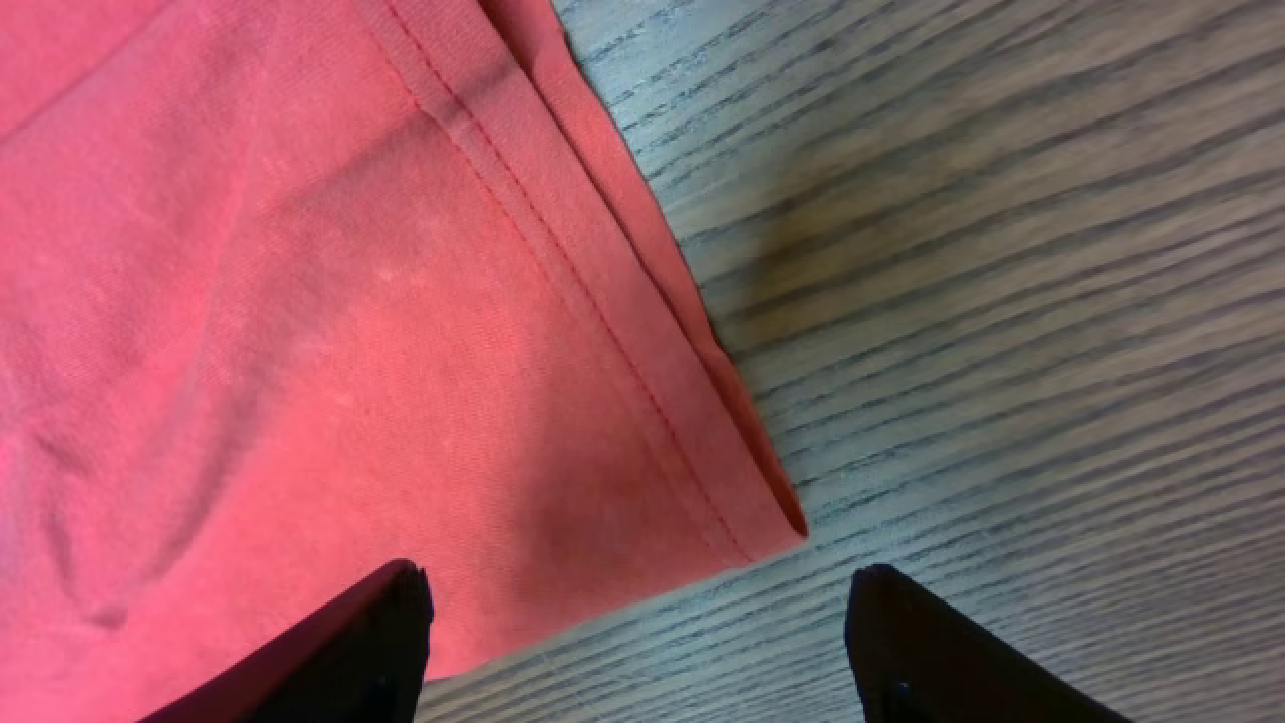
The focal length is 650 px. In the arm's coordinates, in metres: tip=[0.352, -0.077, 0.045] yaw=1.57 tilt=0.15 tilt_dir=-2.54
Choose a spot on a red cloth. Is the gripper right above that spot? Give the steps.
Red cloth: pixel (364, 360)
Going straight down, the gripper lands at: (658, 446)
Offset right in the picture ≈ -0.067 m
Offset up in the picture ≈ 0.018 m
Picture right, in the arm's axes = (cos(yaw), sin(yaw)) = (cos(1.57), sin(1.57)) = (0.001, 1.000)
Picture up, in the arm's axes = (-sin(yaw), cos(yaw)) = (-1.000, 0.001)
Move = offset right × picture right + offset up × picture up = -0.067 × (0.001, 1.000) + 0.018 × (-1.000, 0.001) = (-0.018, -0.067) m
New position = tip + move = (0.352, -0.077) + (-0.018, -0.067) = (0.334, -0.144) m
Length of the move = √((-0.018)² + (-0.067)²) = 0.069 m
Lined up (within 0.02 m)? 0.069 ≥ 0.02, so no
